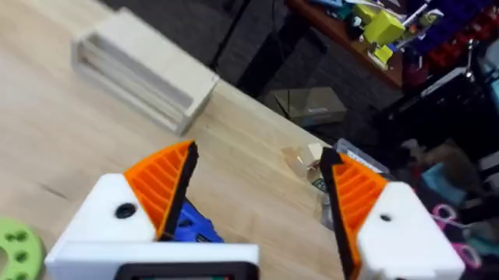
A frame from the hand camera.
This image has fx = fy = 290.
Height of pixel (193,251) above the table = 261 mm
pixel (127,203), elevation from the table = 222 mm
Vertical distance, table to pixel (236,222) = 0 mm
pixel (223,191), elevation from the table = 0 mm
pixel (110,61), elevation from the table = 45 mm
